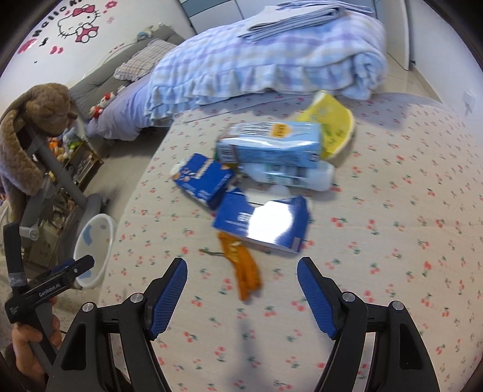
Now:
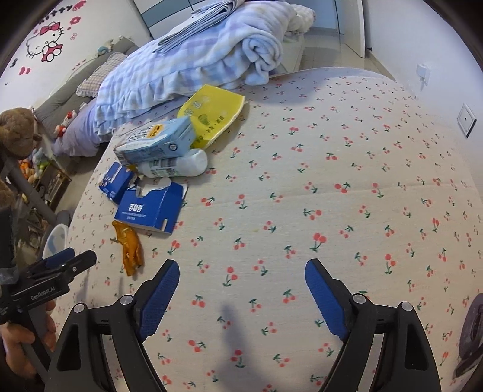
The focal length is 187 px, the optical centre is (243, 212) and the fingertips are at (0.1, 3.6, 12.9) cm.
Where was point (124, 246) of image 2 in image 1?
[235, 264]
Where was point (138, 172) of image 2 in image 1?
[239, 173]
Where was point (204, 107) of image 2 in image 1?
[328, 116]
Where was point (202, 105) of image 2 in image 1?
[326, 113]
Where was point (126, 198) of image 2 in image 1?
[231, 204]
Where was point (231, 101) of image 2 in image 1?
[344, 114]
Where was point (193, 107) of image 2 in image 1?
[318, 114]
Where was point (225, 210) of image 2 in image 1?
[358, 233]
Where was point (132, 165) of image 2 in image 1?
[236, 163]
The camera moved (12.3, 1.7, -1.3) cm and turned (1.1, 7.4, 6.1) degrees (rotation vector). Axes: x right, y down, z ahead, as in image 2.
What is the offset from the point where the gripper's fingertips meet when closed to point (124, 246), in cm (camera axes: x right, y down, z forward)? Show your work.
Same point in image 1: (235, 264)
Lens distortion: too large to triangulate
Depth by eye ~ 19.4 cm
Right of the camera ~ -14.7 cm
Down from the camera ~ 4.2 cm
Offset = (right, down, depth) - fingertips = (-14.7, 4.2, 19.4) - (0.1, 3.6, 12.9) = (-14.8, 0.6, 6.5) cm
Would the fingertips close on that exact spot? no
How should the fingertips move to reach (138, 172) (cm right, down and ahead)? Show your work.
Same point in image 1: (239, 173)
Lens distortion: too large to triangulate
Depth by eye ~ 25.3 cm
Right of the camera ~ -16.3 cm
Down from the camera ~ -6.2 cm
Offset = (right, down, depth) - fingertips = (-16.3, -6.2, 25.3) - (0.1, 3.6, 12.9) = (-16.4, -9.8, 12.4) cm
Would the fingertips close on that exact spot? no
